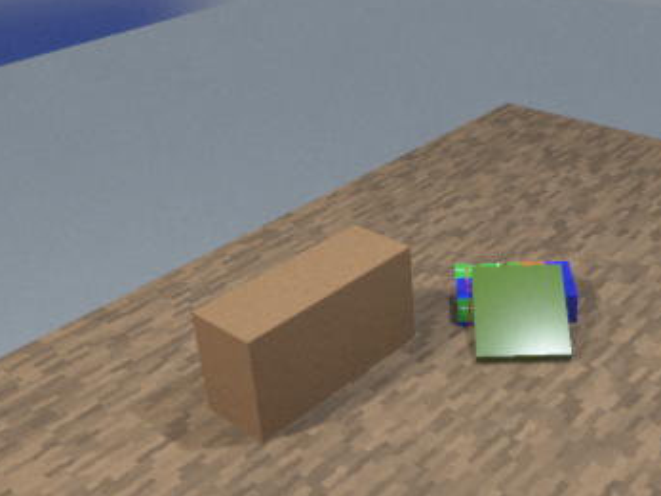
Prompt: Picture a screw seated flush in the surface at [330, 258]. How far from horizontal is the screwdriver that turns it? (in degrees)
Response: Around 90°

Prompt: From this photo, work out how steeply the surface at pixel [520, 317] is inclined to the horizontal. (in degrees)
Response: Around 28°

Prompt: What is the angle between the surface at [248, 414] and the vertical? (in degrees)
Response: Around 0°

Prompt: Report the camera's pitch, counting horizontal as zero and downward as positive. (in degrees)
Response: Around 29°

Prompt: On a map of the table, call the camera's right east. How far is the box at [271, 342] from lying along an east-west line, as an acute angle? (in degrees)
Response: Around 44°

